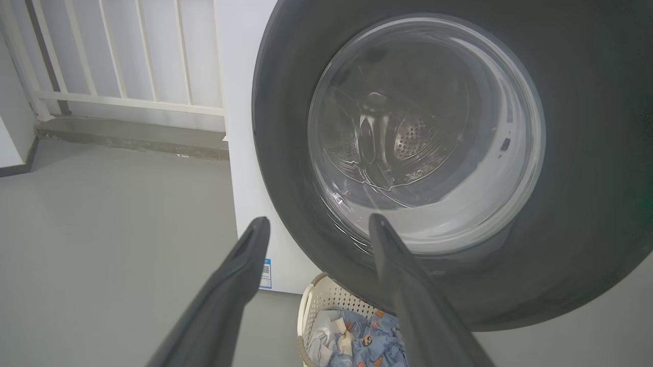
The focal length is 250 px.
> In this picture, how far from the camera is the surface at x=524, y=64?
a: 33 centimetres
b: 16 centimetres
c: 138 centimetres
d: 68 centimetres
a
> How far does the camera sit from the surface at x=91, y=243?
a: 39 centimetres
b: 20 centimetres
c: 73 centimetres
c
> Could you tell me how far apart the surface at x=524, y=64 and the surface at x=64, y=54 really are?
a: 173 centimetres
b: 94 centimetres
a
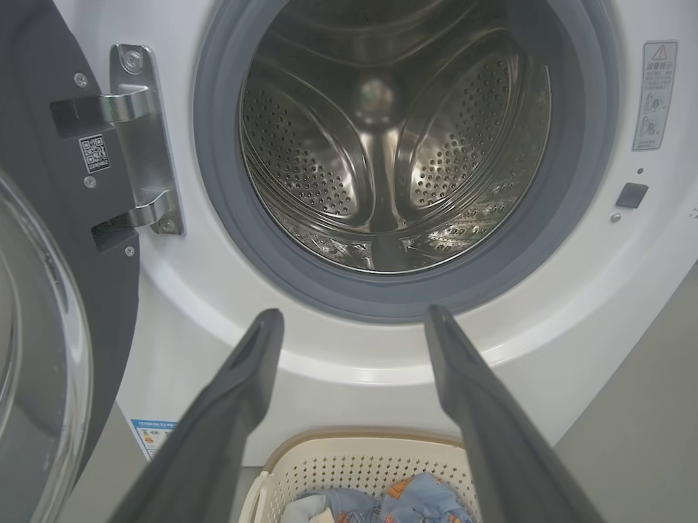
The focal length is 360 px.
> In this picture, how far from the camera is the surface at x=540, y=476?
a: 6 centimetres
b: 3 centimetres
a
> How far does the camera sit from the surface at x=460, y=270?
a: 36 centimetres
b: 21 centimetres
a
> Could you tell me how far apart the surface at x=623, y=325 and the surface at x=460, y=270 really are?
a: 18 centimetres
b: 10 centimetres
a
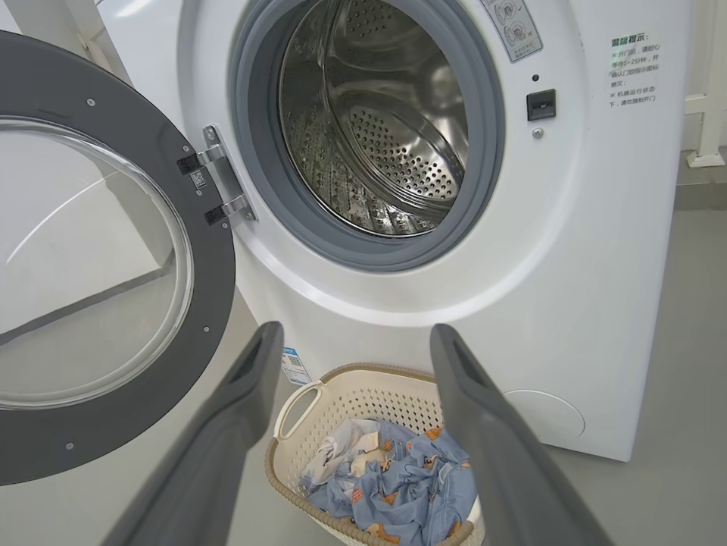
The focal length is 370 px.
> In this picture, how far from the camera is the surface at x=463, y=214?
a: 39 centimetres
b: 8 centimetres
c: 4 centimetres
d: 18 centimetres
a
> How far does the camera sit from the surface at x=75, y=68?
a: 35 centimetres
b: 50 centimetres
a
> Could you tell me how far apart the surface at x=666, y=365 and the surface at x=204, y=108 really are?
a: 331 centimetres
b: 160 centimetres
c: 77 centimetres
c
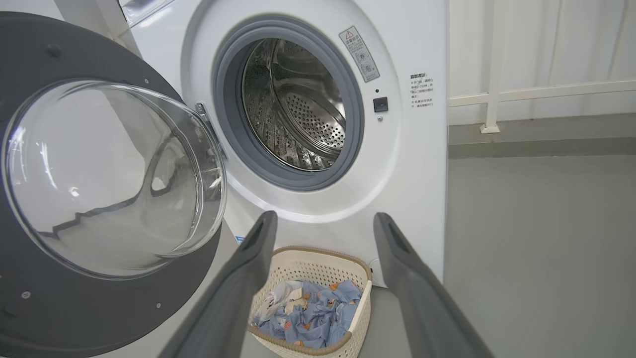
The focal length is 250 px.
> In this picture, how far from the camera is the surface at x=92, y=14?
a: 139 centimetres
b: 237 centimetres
a
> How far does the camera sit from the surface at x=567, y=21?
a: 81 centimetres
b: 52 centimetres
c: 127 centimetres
a
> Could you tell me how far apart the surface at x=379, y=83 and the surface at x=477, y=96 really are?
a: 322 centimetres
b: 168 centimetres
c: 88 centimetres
c
